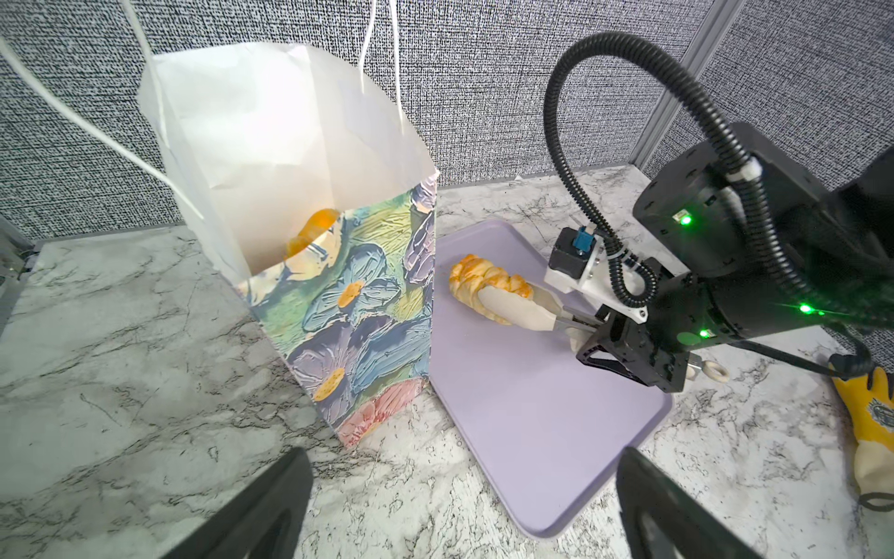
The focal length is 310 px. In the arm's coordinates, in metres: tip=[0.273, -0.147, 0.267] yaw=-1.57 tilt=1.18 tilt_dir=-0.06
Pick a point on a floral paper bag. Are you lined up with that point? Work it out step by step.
Floral paper bag: at (340, 305)
Going straight down, the gripper lands at: (418, 539)
Offset right in the image ≈ -0.062 m
Offset up in the image ≈ 0.090 m
Image right, in the arm's axes = (cos(yaw), sin(yaw)) = (cos(-1.57), sin(-1.57)) = (0.001, -1.000)
Image up, in the arm's axes = (-sin(yaw), cos(yaw)) = (1.000, 0.001)
Move = offset right × image right + offset up × image up = -0.062 × (0.001, -1.000) + 0.090 × (1.000, 0.001) = (0.090, 0.062) m
New position = tip + move = (0.273, -0.147) + (0.090, 0.062) = (0.363, -0.085) m
Distance to move = √(0.090² + 0.062²) = 0.109 m
Lined up (within 0.02 m)? 0.109 ≥ 0.02, so no
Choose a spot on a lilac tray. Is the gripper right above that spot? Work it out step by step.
Lilac tray: at (547, 416)
Going straight down, the gripper lands at: (418, 539)
Offset right in the image ≈ 0.146 m
Offset up in the image ≈ 0.109 m
Image right, in the arm's axes = (cos(yaw), sin(yaw)) = (cos(-1.57), sin(-1.57)) = (0.001, -1.000)
Image up, in the arm's axes = (-sin(yaw), cos(yaw)) = (1.000, 0.001)
Move = offset right × image right + offset up × image up = 0.146 × (0.001, -1.000) + 0.109 × (1.000, 0.001) = (0.109, -0.146) m
New position = tip + move = (0.273, -0.147) + (0.109, -0.146) = (0.382, -0.293) m
Distance to move = √(0.109² + (-0.146)²) = 0.182 m
Lined up (within 0.02 m)? 0.182 ≥ 0.02, so no
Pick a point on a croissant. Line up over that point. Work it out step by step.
Croissant: at (473, 272)
Going straight down, the gripper lands at: (418, 539)
Offset right in the image ≈ 0.046 m
Offset up in the image ≈ 0.241 m
Image right, in the arm's axes = (cos(yaw), sin(yaw)) = (cos(-1.57), sin(-1.57)) = (0.001, -1.000)
Image up, in the arm's axes = (-sin(yaw), cos(yaw)) = (1.000, 0.001)
Move = offset right × image right + offset up × image up = 0.046 × (0.001, -1.000) + 0.241 × (1.000, 0.001) = (0.241, -0.046) m
New position = tip + move = (0.273, -0.147) + (0.241, -0.046) = (0.514, -0.193) m
Distance to move = √(0.241² + (-0.046)²) = 0.245 m
Lined up already (within 0.02 m)? 0.245 ≥ 0.02, so no
